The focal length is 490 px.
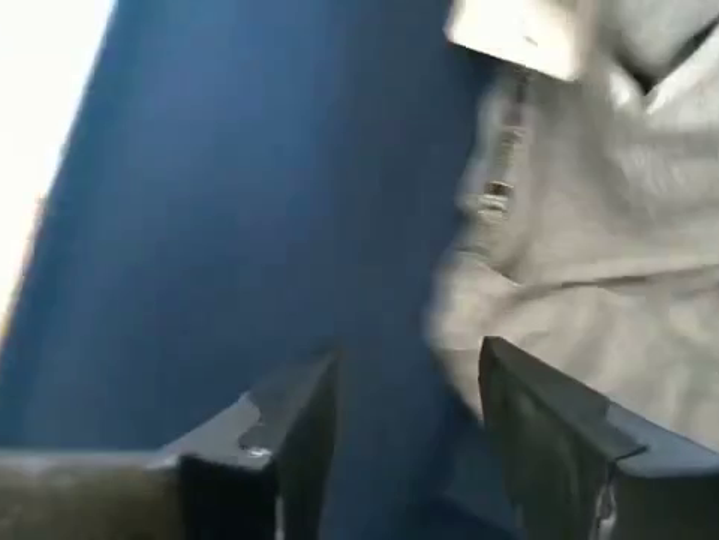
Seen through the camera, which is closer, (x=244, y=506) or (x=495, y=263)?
(x=244, y=506)

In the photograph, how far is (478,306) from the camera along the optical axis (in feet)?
0.767

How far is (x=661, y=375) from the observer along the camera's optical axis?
0.231m

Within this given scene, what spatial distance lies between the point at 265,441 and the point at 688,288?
0.754 ft

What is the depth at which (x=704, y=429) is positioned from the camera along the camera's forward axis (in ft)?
0.754

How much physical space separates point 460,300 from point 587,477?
17.2 cm

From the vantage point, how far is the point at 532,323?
234mm

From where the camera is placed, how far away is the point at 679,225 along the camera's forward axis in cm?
20.8

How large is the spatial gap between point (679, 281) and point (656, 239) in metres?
0.026

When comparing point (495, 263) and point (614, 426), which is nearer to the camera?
point (614, 426)

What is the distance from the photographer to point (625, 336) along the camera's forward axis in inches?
9.04

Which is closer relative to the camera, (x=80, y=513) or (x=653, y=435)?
(x=80, y=513)

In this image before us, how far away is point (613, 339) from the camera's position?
0.752 ft

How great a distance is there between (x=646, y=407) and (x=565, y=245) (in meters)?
0.088

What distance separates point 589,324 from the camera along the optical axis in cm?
22.9

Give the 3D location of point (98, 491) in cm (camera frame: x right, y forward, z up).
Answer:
(-1.9, 3.6, -1.6)

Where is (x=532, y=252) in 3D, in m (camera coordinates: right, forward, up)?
(0.083, 0.233, 0.008)

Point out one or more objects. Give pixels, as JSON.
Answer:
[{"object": "grey T-shirt", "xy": [628, 227]}]
